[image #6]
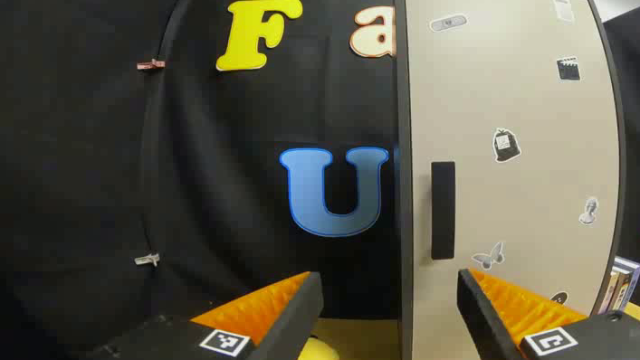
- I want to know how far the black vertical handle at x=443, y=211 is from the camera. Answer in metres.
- 0.331 m
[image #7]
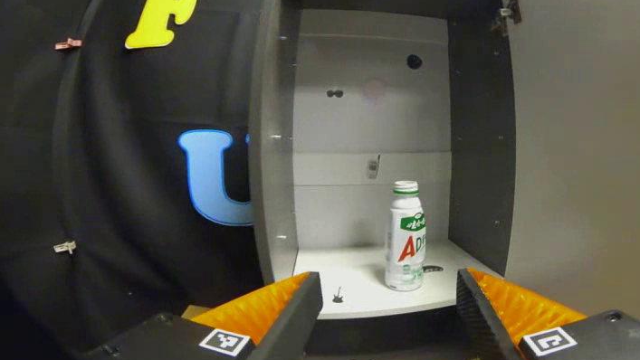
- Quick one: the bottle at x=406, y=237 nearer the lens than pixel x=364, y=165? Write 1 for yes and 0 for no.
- 1
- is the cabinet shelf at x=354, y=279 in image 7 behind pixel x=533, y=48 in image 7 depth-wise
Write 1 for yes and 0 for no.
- 1
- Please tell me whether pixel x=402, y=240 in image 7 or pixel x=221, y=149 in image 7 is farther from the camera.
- pixel x=221, y=149 in image 7
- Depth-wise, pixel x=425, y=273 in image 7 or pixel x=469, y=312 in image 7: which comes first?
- pixel x=469, y=312 in image 7
